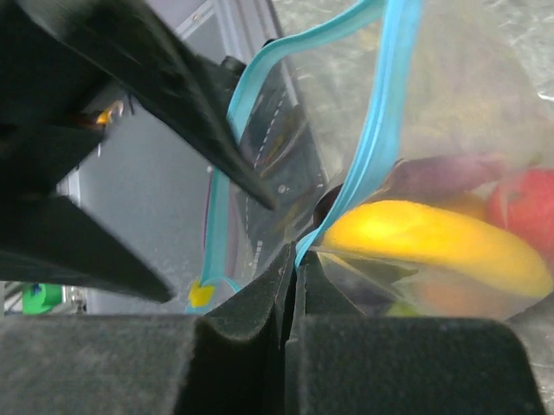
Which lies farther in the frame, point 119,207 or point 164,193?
point 119,207

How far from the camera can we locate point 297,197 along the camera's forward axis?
45.6 cm

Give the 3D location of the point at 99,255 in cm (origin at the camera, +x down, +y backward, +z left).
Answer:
(2.2, -17.8, 7.9)

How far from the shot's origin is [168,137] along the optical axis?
2.041 ft

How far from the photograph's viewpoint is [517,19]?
1.093 feet

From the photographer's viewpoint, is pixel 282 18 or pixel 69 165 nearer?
pixel 69 165

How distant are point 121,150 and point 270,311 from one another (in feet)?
2.248

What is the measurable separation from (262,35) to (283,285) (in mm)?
507

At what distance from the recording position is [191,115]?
0.139 m

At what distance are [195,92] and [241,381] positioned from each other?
110mm

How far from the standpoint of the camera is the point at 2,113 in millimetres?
125

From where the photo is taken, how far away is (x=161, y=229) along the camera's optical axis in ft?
1.951

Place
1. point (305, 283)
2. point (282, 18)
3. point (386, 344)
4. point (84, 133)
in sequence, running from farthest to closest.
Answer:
1. point (282, 18)
2. point (84, 133)
3. point (305, 283)
4. point (386, 344)

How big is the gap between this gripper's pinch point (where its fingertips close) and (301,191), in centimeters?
30.8

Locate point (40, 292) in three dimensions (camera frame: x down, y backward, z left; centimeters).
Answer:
(13.7, -63.9, 37.9)

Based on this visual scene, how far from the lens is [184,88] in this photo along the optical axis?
0.133 m

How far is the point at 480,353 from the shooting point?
3.0 centimetres

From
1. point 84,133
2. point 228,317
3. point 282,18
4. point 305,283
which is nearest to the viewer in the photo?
point 228,317

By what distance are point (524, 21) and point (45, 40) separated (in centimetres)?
39.0

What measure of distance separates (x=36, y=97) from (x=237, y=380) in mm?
123

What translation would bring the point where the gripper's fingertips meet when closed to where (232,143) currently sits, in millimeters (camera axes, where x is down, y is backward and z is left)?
(-45, -11, 27)

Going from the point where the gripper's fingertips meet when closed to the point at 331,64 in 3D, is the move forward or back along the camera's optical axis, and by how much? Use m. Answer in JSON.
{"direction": "forward", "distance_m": 0.308}

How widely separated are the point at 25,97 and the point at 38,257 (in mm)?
59

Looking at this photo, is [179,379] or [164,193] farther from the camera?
[164,193]

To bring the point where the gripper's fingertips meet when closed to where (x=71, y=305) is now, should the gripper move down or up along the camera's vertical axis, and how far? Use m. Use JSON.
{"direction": "down", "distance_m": 0.145}

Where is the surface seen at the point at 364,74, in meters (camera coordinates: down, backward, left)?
(-0.154, -0.426, -0.102)

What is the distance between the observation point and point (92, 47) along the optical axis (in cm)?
10.7
